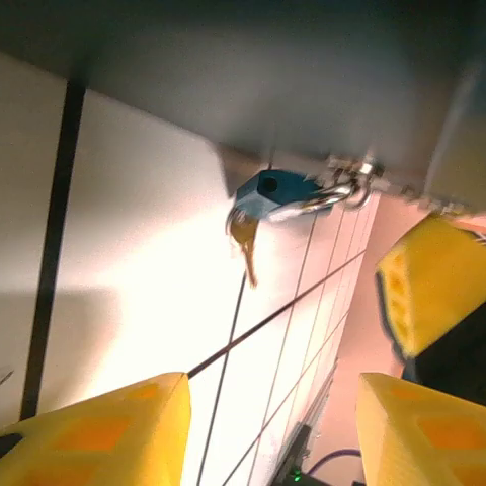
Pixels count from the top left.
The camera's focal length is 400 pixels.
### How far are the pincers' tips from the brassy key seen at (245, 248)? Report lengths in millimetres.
Distance is 75 mm.

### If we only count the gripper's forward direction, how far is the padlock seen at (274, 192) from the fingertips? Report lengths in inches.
2.0 in.

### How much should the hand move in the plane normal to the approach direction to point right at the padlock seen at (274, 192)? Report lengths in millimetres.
The gripper should go 1 mm right and 32 mm up.

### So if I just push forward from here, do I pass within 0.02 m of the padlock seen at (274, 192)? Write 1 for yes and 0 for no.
0

